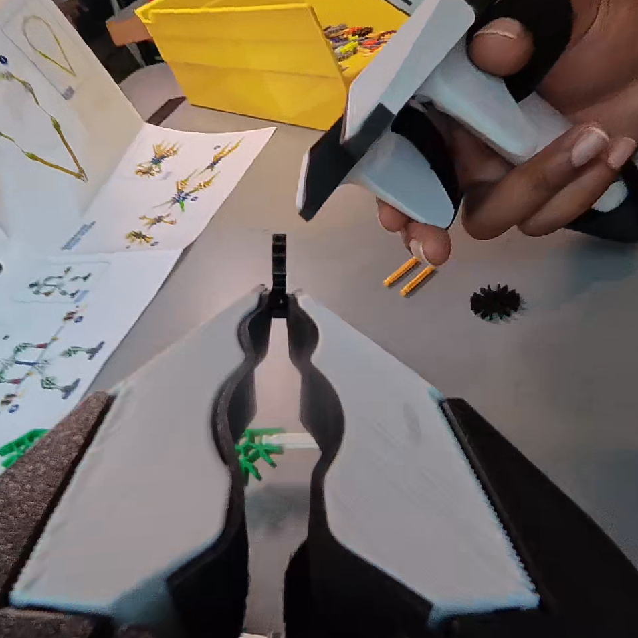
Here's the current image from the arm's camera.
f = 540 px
<question>For my depth test, please say which of the spot at (x=53, y=551) and the spot at (x=294, y=445) is the farther object.</question>
<answer>the spot at (x=294, y=445)</answer>
<question>What depth does the camera see the spot at (x=271, y=502) at? I need it in cm.</question>
<answer>~22 cm</answer>
<question>How much more distant from the viewpoint is the spot at (x=537, y=344) than the spot at (x=368, y=470)? I need it in cm.</question>
<answer>~17 cm</answer>
<question>Judge whether the spot at (x=354, y=367) lies more than 30 cm away from the camera. True or false?</question>
<answer>false</answer>
